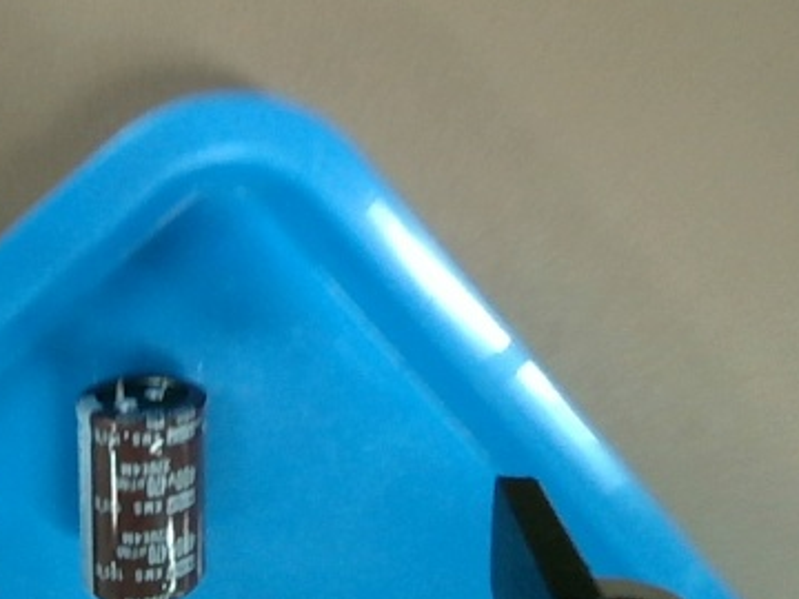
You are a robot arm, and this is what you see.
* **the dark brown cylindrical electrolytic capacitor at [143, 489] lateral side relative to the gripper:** left
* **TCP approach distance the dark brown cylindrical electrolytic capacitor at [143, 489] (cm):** 2.9
